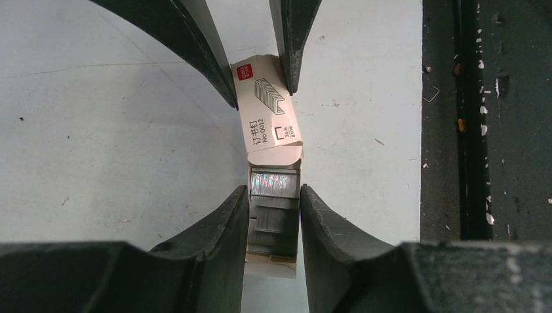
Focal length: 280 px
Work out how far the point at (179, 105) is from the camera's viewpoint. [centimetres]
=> about 21.7 cm
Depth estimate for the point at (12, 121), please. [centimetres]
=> about 24.3 cm
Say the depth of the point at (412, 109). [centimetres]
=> about 18.4 cm
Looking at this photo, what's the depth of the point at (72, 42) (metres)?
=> about 0.262 m
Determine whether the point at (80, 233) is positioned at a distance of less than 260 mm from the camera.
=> yep
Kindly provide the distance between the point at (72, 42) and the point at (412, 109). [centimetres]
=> about 30.0 cm
